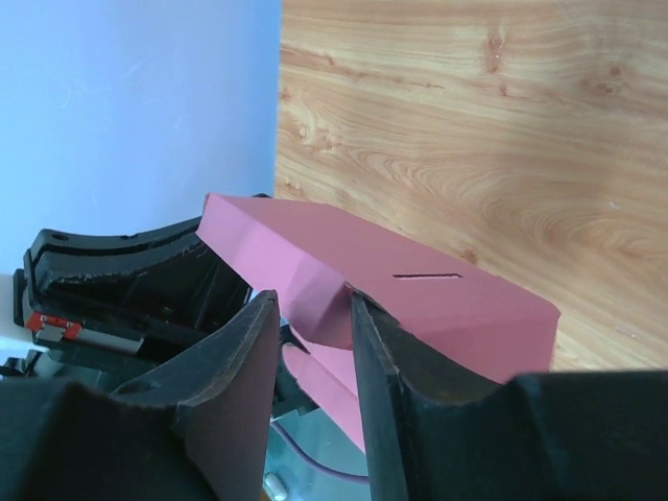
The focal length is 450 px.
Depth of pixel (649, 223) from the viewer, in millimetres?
288 millimetres

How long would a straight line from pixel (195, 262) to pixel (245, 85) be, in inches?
18 inches

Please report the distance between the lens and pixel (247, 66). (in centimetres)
61 centimetres

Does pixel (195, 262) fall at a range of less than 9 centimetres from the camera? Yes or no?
no

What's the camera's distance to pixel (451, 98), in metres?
0.39 metres

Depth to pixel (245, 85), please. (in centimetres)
62 centimetres

